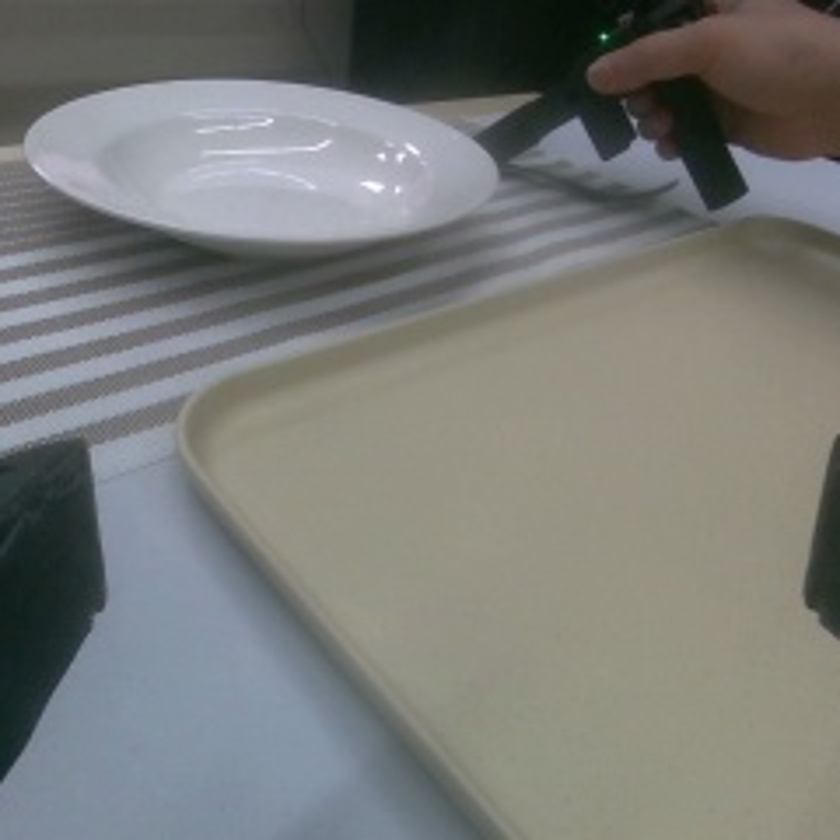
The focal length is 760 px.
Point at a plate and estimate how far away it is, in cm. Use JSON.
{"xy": [257, 166], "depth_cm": 40.9}
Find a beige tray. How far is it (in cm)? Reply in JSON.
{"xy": [512, 481], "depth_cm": 23.0}
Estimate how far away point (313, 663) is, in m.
0.175
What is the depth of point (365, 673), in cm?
16.0
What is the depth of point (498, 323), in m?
0.305
